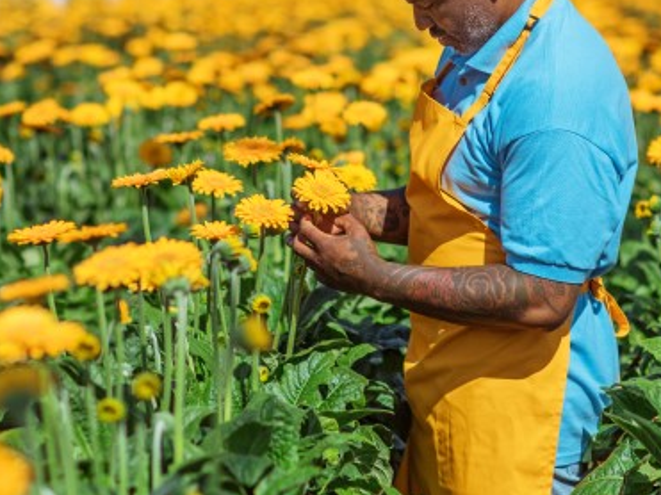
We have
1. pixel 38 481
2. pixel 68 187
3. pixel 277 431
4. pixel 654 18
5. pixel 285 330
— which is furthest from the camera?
pixel 654 18

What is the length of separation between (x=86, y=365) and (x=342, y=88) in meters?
3.64

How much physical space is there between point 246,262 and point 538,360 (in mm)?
514

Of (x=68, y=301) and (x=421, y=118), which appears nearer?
(x=421, y=118)

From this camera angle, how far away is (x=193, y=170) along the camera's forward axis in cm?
304

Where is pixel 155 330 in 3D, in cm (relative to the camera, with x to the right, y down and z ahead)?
(-30, 14, 292)

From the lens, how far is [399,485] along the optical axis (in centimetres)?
303

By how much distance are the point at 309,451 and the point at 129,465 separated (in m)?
0.34

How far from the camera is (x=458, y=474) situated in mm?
2798

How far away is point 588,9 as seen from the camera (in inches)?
498

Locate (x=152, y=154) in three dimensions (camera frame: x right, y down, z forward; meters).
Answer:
(-0.36, -0.19, 3.40)

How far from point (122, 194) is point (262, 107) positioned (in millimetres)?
918

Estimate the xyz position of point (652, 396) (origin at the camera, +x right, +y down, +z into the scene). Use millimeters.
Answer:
(532, 245, 2791)

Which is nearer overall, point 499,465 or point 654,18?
point 499,465

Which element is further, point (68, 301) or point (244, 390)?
point (68, 301)

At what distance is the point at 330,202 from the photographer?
2757 mm

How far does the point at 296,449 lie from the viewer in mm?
2596

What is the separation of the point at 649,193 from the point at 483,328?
87.5 inches

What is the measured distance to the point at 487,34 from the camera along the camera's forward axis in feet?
8.83

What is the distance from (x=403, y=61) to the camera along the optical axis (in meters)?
5.89

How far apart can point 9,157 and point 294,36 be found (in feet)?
17.2

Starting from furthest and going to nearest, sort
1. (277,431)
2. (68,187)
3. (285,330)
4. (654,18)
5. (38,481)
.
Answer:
1. (654,18)
2. (68,187)
3. (285,330)
4. (277,431)
5. (38,481)

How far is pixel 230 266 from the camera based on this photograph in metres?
2.73
